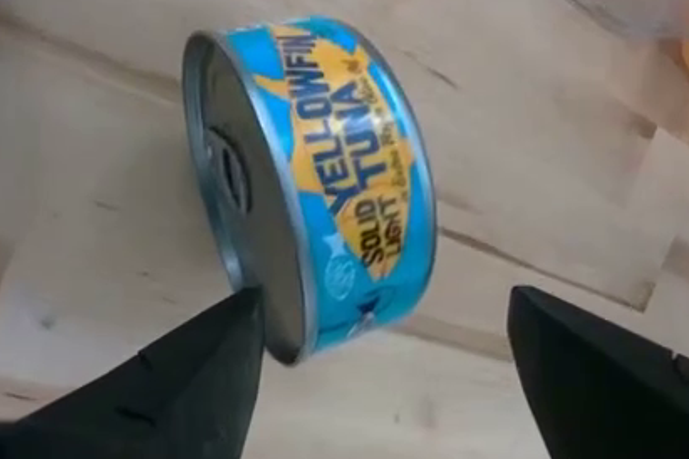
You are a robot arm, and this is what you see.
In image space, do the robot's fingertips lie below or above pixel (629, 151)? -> below
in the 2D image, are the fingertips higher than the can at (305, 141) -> no
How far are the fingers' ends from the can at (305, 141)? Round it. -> 0.04 metres
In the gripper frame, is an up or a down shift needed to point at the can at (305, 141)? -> up
